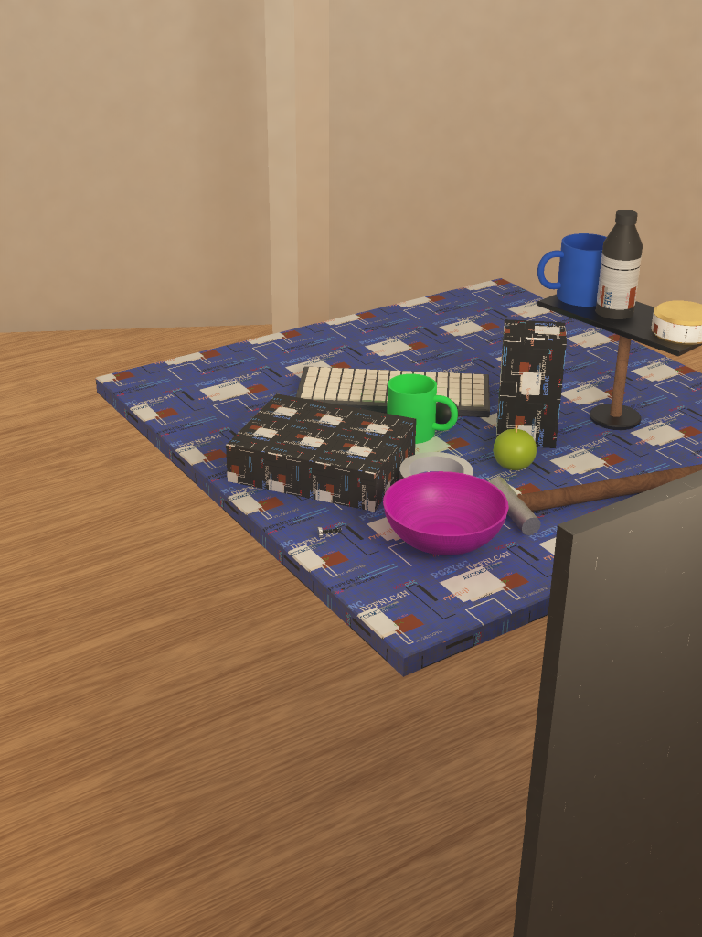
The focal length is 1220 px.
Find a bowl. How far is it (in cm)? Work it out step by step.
Position in the image: (445, 511)
Edges: (385, 513), (506, 513)
Apparent size = 506 − 385 = 121 px
Real size ≈ 15.5 cm
Distance = focal length × real size ÷ apparent size = 1220 × 15.5 ÷ 121 = 156.3 cm
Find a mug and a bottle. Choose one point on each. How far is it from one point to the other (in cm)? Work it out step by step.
Mug: pixel (419, 403), depth ≈ 176.8 cm
Bottle: pixel (620, 268), depth ≈ 173.8 cm
Gap in the image plane ≈ 34.2 cm
Depth gap = 176.8 − 173.8 = 3.0 cm
Distance = √(gap in the image plane² + depth gap²) = √(34.2² + 3.0²) = 34.3 cm
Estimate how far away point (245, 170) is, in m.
3.761
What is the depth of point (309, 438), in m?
1.685
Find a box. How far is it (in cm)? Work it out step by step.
Position in the image: (532, 379)
Edges: (527, 432), (536, 321)
Apparent size = √((536 − 527)² + (432 − 321)²) = 111 px
Real size ≈ 16.1 cm
Distance = focal length × real size ÷ apparent size = 1220 × 16.1 ÷ 111 = 177.0 cm
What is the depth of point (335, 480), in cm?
163.1
